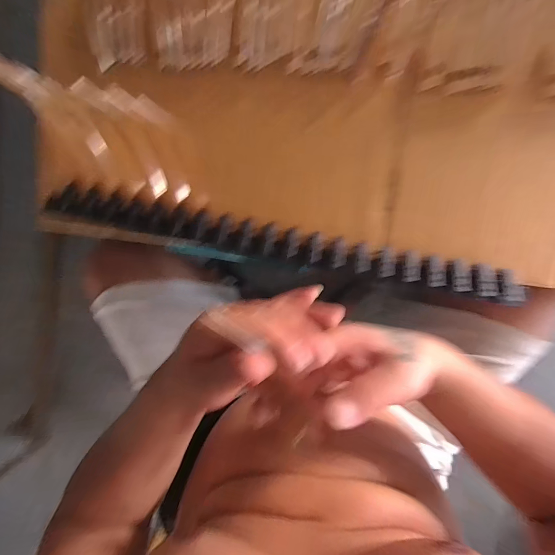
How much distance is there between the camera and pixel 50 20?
1.185 feet

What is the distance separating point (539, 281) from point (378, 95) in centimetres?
28.9

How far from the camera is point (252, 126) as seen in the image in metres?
0.346

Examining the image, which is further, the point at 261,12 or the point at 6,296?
the point at 6,296

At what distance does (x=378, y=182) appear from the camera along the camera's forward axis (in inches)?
14.13

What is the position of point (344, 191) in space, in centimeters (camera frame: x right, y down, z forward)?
(8.4, -10.7, 36.6)

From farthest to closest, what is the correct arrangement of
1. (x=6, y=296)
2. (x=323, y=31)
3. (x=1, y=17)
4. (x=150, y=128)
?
(x=6, y=296) → (x=1, y=17) → (x=323, y=31) → (x=150, y=128)

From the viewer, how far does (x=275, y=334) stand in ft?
0.618

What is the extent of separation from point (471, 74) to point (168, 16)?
1.156 ft

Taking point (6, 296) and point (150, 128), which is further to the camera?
point (6, 296)

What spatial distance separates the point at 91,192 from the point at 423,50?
0.421 metres

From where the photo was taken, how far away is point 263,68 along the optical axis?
34.1 centimetres

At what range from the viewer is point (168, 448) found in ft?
0.899

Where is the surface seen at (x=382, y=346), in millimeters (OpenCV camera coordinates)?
(80, 52, 223)

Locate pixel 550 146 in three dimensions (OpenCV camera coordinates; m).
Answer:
(0.304, -0.146, 0.328)

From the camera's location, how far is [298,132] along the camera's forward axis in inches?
14.01

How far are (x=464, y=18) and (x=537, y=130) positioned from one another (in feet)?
0.478

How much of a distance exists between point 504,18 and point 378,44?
132mm

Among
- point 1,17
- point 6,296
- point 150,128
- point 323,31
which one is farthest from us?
point 6,296

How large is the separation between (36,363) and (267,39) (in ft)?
3.247

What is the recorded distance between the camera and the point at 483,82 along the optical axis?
1.061ft

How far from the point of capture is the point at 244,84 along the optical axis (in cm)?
34.2
